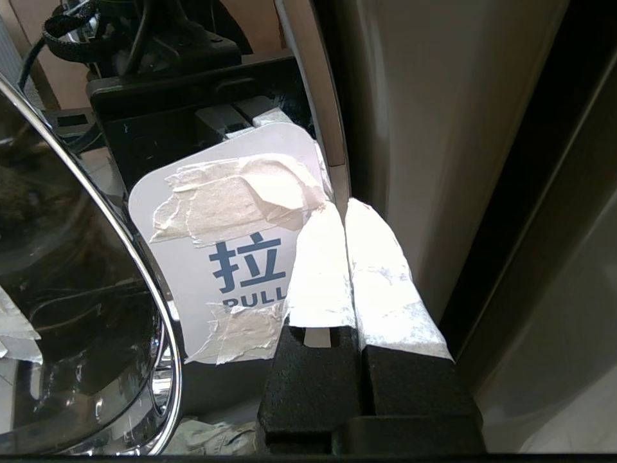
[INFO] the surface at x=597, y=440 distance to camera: 27.9 centimeters
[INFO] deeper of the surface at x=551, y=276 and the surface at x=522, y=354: the surface at x=522, y=354
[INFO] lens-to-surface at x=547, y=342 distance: 22.3 centimeters
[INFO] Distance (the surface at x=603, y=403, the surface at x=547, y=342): 7.1 centimeters
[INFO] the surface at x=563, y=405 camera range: 25.9 centimeters
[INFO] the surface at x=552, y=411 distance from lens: 26.7 centimeters
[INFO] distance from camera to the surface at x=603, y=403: 24.8 centimeters
